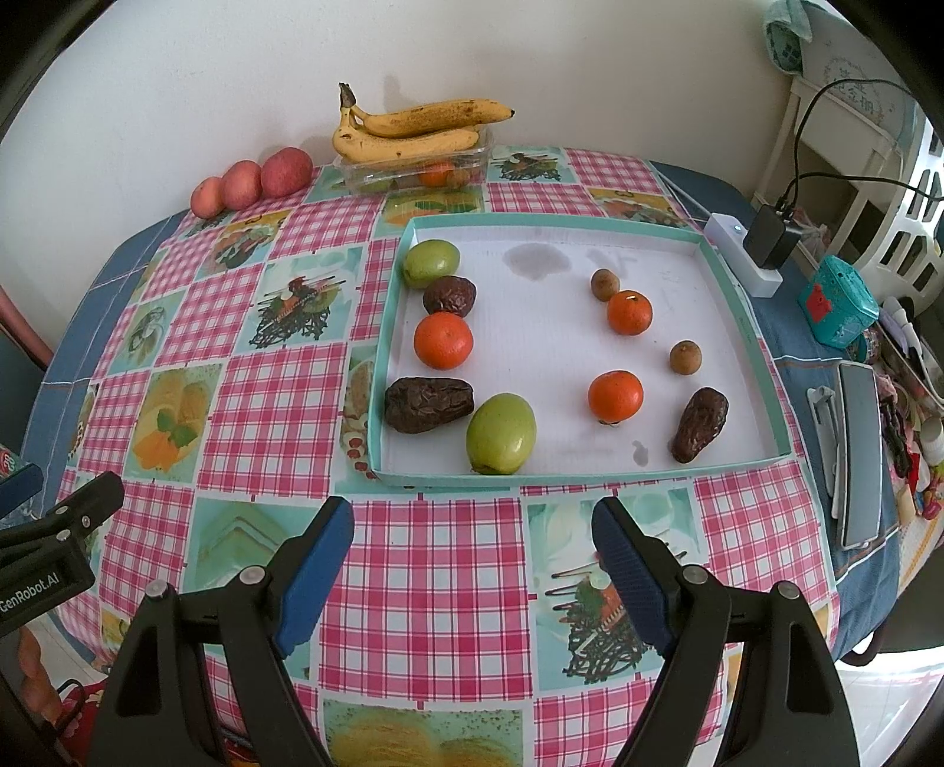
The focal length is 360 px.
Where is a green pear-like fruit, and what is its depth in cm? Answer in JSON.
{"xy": [502, 429], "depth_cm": 19.6}
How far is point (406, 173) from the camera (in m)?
0.335
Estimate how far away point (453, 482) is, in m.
0.200
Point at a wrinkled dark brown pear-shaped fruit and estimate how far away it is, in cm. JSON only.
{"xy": [418, 406], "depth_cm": 20.9}
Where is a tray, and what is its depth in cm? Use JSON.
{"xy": [546, 339], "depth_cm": 26.0}
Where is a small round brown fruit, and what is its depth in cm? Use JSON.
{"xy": [686, 355], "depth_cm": 22.7}
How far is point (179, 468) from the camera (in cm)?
22.7
